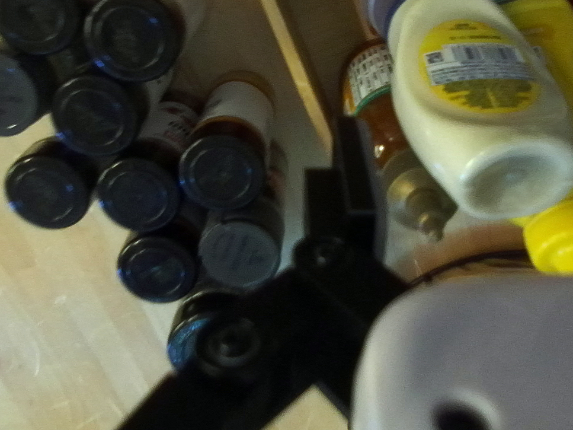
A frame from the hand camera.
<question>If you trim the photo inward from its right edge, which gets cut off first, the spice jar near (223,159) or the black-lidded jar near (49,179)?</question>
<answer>The spice jar</answer>
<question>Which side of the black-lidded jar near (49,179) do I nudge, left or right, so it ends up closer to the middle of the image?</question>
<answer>Left</answer>
